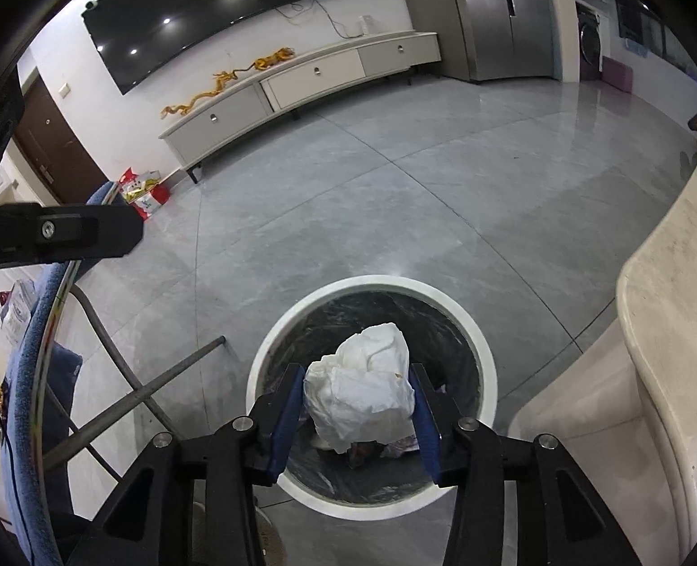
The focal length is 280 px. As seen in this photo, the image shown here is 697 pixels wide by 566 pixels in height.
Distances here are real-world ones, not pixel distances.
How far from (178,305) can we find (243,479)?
0.938 m

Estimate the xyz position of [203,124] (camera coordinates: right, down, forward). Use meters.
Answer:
(-0.816, -0.906, 1.223)

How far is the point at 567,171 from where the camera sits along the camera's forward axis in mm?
677

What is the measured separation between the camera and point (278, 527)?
36.3 centimetres

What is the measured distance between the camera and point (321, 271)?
2.294 feet

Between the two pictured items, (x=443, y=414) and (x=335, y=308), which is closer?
(x=443, y=414)

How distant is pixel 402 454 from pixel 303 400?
0.890 ft

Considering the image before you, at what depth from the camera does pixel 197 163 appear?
1.430 m

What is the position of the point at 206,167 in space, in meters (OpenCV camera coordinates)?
(-0.953, -0.787, 1.568)

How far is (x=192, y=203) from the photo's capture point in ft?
4.175

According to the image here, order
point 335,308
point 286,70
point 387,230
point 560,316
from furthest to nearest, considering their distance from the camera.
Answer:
point 286,70 > point 387,230 > point 560,316 > point 335,308

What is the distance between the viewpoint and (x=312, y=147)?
117.8 centimetres

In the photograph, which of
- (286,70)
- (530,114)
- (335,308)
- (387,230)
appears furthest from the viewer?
(286,70)

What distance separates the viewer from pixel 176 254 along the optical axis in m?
1.016

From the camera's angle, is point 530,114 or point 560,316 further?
point 530,114

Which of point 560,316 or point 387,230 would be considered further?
point 387,230

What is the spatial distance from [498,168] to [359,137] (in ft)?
2.027

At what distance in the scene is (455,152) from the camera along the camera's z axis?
2.826 feet

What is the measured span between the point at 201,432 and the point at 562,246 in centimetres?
99.7

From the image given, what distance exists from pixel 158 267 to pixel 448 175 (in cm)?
119.8

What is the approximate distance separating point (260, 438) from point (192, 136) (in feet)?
5.586

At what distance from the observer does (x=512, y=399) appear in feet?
1.309

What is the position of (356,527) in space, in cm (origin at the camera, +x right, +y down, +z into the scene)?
(1.1, 42.1, 34.0)
